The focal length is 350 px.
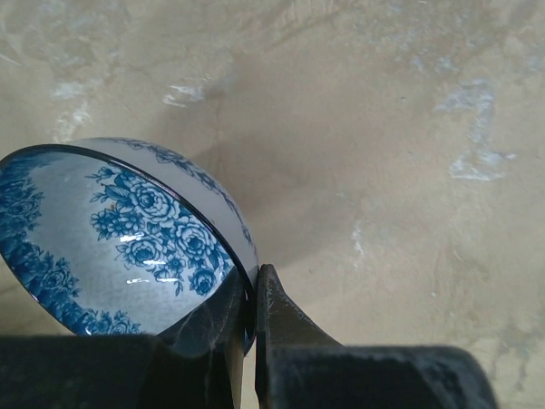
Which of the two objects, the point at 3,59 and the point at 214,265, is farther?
the point at 3,59

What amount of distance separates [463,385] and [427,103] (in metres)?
0.196

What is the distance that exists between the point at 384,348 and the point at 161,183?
88 millimetres

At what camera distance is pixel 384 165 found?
208 millimetres

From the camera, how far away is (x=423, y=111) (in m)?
0.199

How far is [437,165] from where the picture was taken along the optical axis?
206mm

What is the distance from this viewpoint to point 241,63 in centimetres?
20.0

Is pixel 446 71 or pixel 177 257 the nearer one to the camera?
pixel 177 257

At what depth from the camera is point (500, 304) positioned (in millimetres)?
224

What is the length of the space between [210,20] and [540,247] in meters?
0.237

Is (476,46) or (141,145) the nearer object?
(141,145)

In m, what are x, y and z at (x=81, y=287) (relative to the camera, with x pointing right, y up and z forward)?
(-0.091, -0.040, 0.166)

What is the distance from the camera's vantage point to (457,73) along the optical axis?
0.635 feet

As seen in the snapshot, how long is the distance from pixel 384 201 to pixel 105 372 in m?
0.200

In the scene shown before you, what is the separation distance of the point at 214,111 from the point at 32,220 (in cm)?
10.8

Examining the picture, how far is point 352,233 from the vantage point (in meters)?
0.219

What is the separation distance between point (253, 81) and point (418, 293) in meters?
0.167

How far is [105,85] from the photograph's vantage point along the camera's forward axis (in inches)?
8.17

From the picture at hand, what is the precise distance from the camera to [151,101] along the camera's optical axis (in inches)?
8.18

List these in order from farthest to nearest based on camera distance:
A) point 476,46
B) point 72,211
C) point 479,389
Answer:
point 476,46
point 72,211
point 479,389

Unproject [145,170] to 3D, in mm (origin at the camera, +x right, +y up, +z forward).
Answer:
(-39, 11, 109)

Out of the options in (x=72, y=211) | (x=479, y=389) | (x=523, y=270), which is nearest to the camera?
(x=479, y=389)

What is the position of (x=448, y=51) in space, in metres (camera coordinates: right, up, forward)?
(0.096, 0.083, 0.191)
